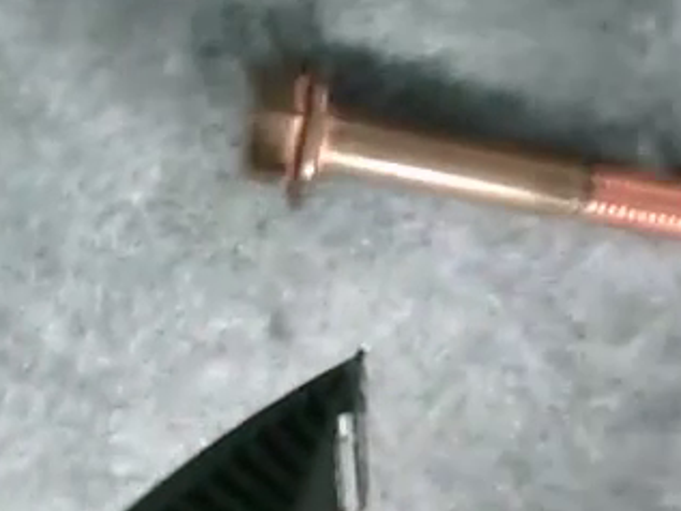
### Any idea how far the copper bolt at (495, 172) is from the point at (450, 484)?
They're about 5.9 centimetres apart.

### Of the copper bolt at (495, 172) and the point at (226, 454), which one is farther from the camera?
That's the copper bolt at (495, 172).

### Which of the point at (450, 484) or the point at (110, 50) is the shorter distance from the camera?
The point at (110, 50), by the look of it.

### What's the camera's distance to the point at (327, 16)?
13.3 centimetres or so.

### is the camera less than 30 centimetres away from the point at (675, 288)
yes

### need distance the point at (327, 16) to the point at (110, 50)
Just about 3.0 centimetres.

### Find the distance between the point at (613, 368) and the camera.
Looks like 15.5 centimetres.

